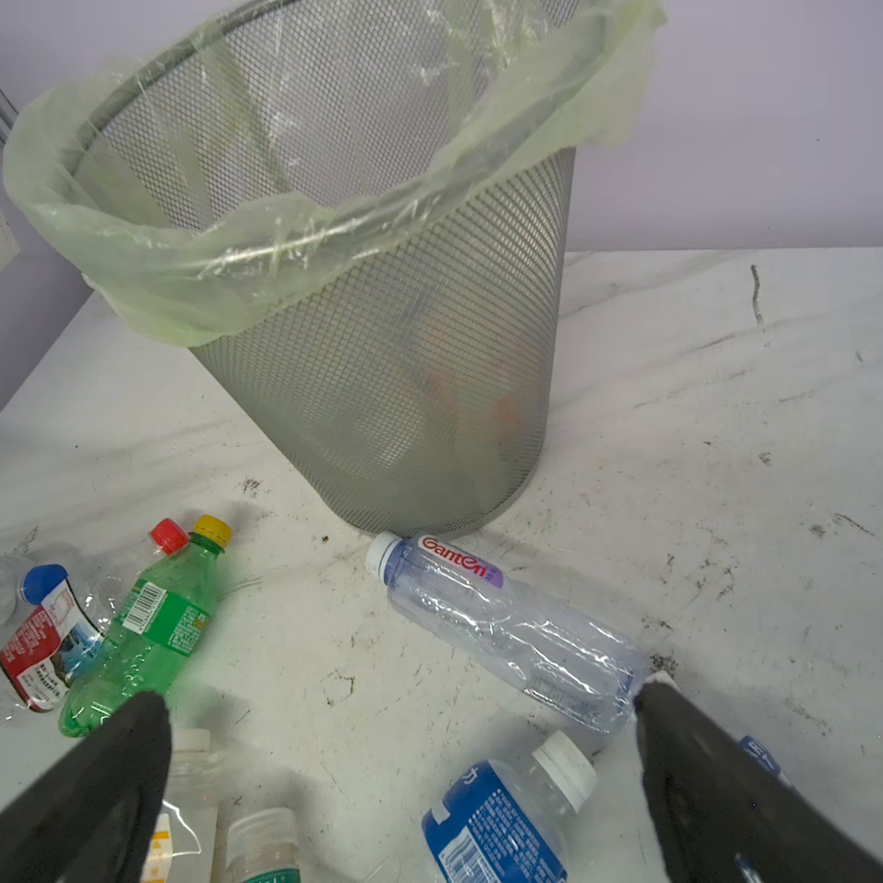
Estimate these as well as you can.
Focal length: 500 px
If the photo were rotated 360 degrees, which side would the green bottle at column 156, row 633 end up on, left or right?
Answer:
left
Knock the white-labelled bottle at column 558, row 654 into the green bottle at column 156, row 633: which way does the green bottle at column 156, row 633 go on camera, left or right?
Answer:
left
